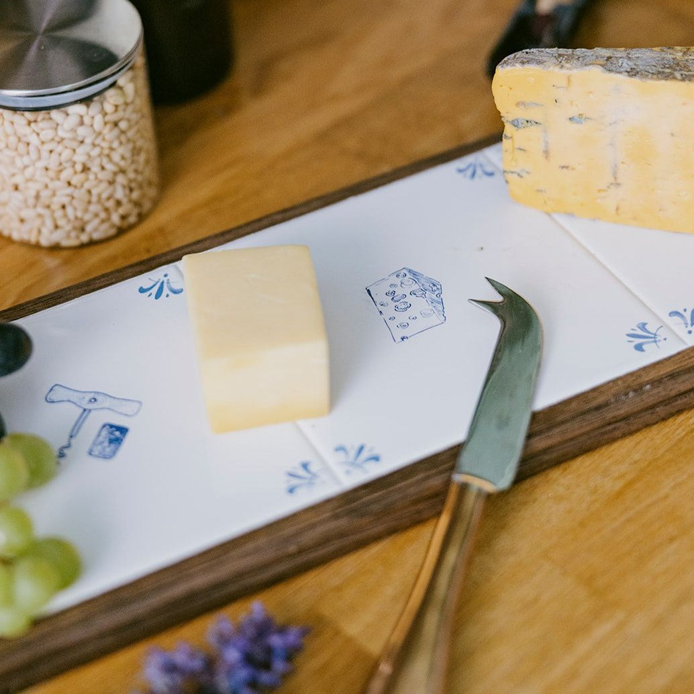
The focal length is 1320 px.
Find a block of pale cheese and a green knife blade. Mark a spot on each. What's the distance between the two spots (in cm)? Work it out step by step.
Block of pale cheese: pixel (258, 335), depth ~ 55.3 cm
Green knife blade: pixel (503, 396), depth ~ 58.7 cm
Offset in the image plane ~ 11.0 cm
Depth offset = 58.7 - 55.3 = 3.4 cm
Distance = sqrt(offset in the image plane**2 + depth offset**2) = sqrt(11.0**2 + 3.4**2) = 11.5 cm
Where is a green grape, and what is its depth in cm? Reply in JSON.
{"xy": [33, 583], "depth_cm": 51.3}
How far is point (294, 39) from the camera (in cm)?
81.8
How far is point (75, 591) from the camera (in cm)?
53.6
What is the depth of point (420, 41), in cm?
81.2
